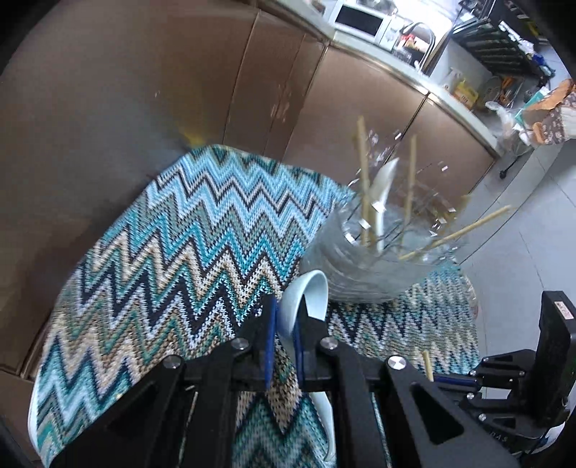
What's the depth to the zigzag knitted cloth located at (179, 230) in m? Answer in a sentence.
Measured from the camera, the zigzag knitted cloth located at (179, 230) is 0.236 m away.
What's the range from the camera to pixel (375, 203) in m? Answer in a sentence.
Relative to the camera, pixel (375, 203) sits at a depth of 0.167 m.
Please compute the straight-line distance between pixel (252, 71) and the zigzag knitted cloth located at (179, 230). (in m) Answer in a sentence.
Measured in 3D, the distance from pixel (252, 71) to the zigzag knitted cloth located at (179, 230) is 0.355 m.
